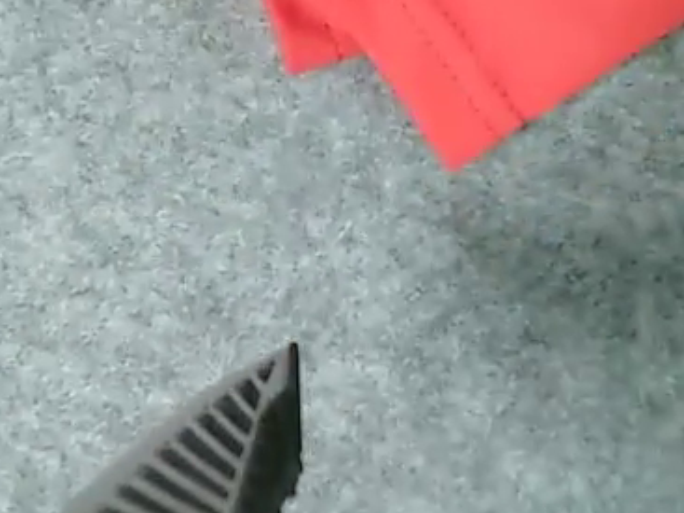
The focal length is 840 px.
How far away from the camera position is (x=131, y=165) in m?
0.172

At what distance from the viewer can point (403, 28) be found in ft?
0.470

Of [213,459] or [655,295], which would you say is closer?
[213,459]

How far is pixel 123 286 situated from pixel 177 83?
1.71 inches

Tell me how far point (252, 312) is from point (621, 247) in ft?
0.253

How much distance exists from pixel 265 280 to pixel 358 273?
0.063 ft

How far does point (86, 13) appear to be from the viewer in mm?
168

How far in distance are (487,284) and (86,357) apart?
86mm

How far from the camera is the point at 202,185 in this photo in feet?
0.563

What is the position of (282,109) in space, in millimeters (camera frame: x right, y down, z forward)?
(-12, -29, 168)

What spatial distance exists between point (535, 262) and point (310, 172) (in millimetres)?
50

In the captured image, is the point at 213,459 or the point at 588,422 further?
the point at 588,422

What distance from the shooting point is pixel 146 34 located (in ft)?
0.550

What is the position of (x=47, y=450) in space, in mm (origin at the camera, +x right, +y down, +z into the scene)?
(-63, 42, 185)

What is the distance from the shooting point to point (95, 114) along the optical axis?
17.1cm

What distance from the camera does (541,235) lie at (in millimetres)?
170

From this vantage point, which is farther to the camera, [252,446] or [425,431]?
[425,431]

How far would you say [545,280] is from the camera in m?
0.172

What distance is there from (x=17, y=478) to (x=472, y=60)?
13.1 centimetres

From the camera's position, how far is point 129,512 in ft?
0.302

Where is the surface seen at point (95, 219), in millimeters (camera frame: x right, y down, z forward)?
(-50, -8, 175)
